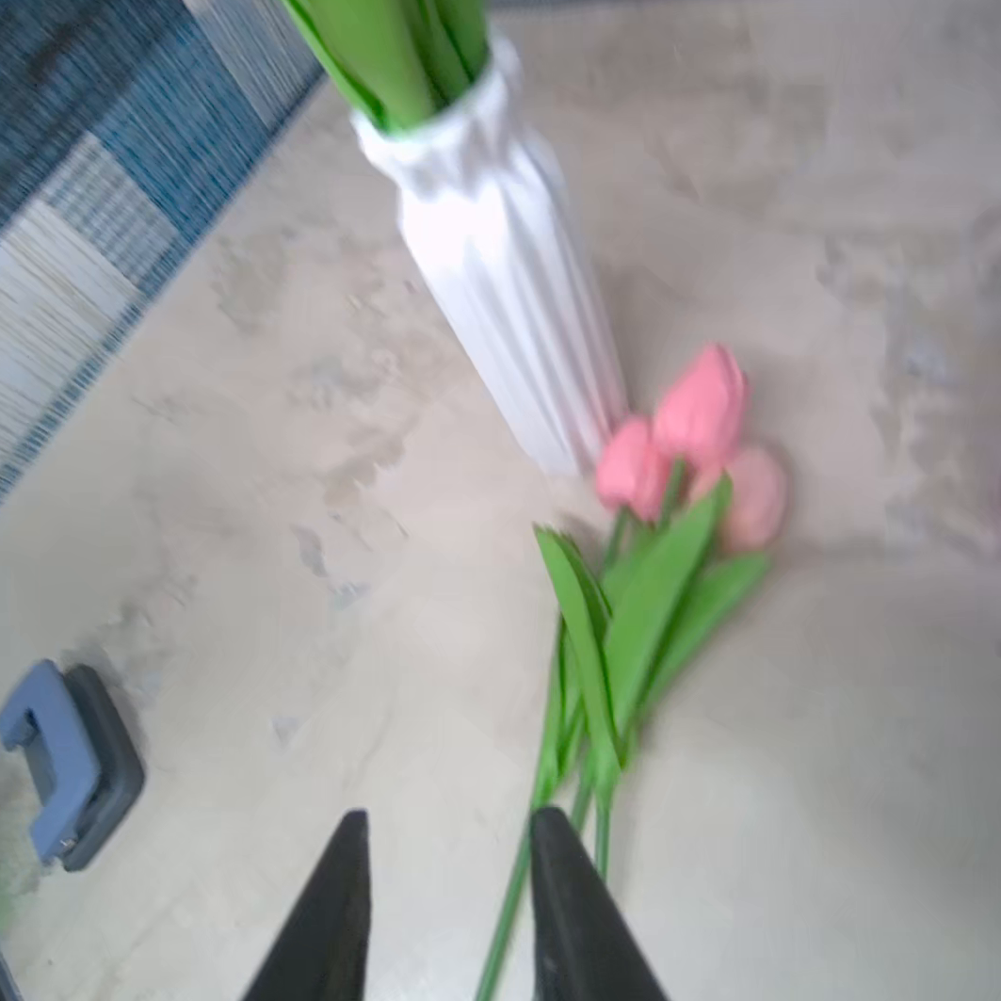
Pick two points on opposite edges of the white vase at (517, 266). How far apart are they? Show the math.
True span ≈ 5.5 cm
Edge pixels: (437, 304), (579, 238)
Span in the image = sqrt((579 - 437)^2 + (304 - 238)^2) = 157 px
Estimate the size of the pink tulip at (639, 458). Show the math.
True span ≈ 3.6 cm
Edge pixels: (623, 506), (650, 426)
Span in the image = sqrt((650 - 623)^2 + (506 - 426)^2) = 84 px
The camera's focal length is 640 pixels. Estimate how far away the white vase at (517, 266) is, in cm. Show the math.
Distance = focal length * true span / span in the image = 640 * 5.5 / 157 = 22.4 cm
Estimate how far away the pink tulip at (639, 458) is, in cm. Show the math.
Distance = focal length * true span / span in the image = 640 * 3.6 / 84 = 27.4 cm
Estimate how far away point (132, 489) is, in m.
0.476
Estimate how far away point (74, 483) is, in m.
0.509
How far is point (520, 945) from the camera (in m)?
0.248
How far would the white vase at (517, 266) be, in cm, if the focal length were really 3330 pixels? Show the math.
Distance = focal length * true span / span in the image = 3330 * 5.5 / 157 = 116.7 cm
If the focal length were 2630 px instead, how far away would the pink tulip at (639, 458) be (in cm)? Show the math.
Distance = focal length * true span / span in the image = 2630 * 3.6 / 84 = 112.7 cm
